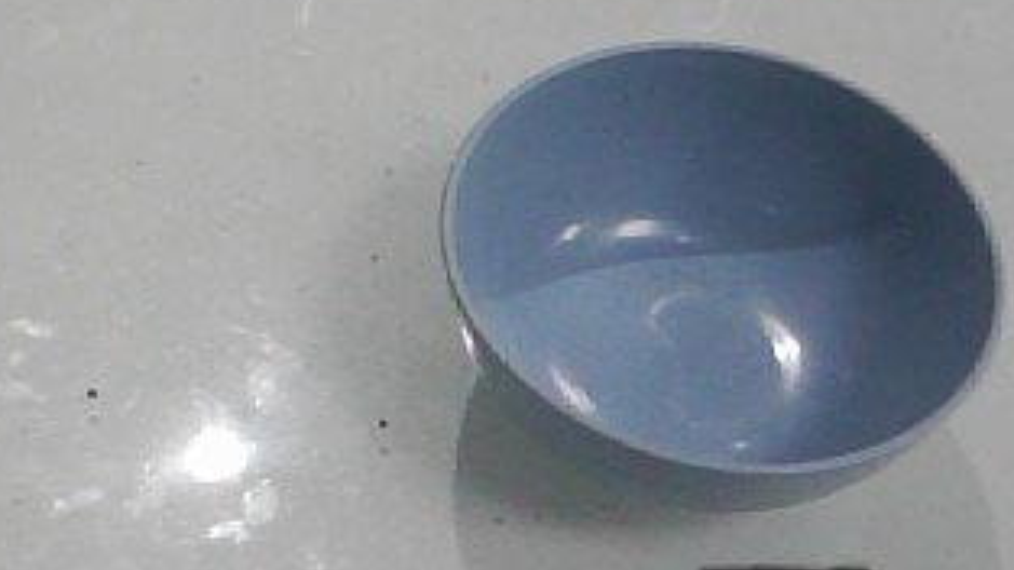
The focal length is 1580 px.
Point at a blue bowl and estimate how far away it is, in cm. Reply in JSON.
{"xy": [720, 254], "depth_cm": 45.0}
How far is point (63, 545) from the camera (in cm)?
39.8
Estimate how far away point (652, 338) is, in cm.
43.7
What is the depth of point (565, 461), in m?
0.42
